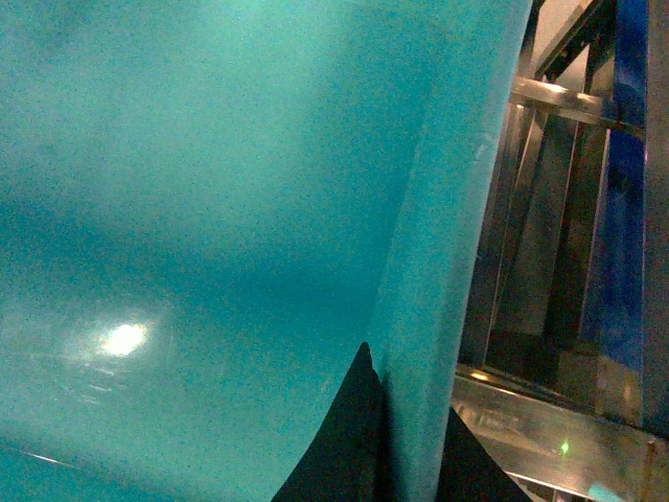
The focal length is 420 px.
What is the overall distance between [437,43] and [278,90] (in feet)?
0.234

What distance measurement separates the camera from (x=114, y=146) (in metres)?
0.180

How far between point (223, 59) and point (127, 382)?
140 millimetres

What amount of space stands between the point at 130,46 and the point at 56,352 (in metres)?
0.134

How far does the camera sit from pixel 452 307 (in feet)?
0.233

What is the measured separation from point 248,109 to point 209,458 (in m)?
0.141

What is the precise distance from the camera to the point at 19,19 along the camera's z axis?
182mm

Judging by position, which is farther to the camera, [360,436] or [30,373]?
[30,373]

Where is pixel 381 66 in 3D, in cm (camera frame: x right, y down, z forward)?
(1.6, -8.2, 18.0)

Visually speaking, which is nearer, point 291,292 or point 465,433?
point 465,433

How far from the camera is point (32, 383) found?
0.163 m

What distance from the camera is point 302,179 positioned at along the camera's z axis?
0.575 ft

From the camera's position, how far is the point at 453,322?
0.231 feet

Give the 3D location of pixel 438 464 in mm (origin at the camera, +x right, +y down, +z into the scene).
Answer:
(14, 31, 64)

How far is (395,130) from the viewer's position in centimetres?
17.6

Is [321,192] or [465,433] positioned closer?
[465,433]

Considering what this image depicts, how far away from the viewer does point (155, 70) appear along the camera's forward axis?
0.184 metres

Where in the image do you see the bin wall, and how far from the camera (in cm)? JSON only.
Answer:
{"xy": [210, 209], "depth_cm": 17.4}
